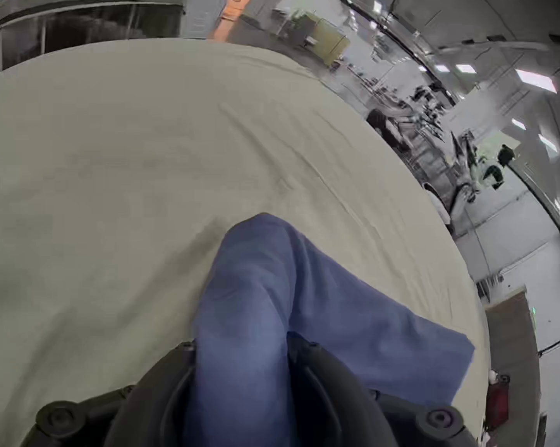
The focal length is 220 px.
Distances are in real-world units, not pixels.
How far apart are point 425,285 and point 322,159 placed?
0.955 ft

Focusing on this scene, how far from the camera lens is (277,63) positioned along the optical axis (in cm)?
59.4

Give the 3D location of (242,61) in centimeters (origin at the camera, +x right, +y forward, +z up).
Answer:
(-7.6, 42.8, 38.6)

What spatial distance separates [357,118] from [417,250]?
22.29 inches

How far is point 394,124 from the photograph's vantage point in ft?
10.794

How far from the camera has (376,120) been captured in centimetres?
311.9

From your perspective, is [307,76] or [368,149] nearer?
[368,149]

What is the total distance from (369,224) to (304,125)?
0.667 ft

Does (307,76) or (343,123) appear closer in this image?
(343,123)

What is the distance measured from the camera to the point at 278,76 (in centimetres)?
49.7

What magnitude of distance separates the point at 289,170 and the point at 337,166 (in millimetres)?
129

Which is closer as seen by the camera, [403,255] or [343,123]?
[403,255]

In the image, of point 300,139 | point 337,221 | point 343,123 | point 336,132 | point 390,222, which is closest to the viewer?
point 337,221

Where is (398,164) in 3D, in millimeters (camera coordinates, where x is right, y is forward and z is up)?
(471, 780, 236)

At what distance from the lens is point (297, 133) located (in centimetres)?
32.7

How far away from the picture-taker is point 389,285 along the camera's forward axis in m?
0.258

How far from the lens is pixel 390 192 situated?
47.7 centimetres

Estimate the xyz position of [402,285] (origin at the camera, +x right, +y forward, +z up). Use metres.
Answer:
(0.180, 0.281, -0.086)

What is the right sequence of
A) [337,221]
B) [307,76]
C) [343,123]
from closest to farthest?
[337,221] → [343,123] → [307,76]

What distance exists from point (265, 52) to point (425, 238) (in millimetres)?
791

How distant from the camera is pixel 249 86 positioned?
34.6 centimetres

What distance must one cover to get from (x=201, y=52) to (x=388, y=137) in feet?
11.578

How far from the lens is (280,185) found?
23.6cm
